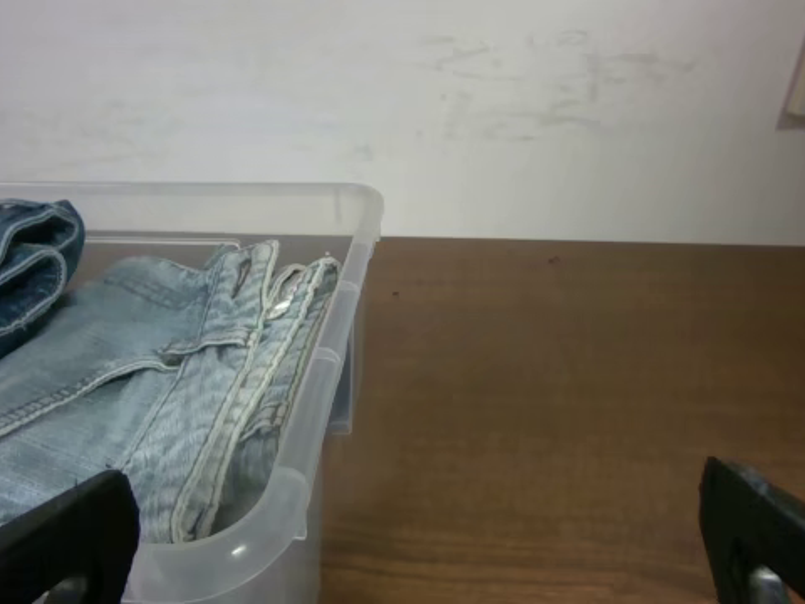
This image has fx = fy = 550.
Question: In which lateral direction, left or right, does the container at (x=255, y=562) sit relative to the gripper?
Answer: left

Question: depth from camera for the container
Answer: 12.6 centimetres

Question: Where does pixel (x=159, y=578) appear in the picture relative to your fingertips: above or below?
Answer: below

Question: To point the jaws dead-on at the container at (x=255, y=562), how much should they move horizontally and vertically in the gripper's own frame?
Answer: 3.2 centimetres to the left / 3.7 centimetres down

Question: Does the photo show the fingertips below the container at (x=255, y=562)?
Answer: no

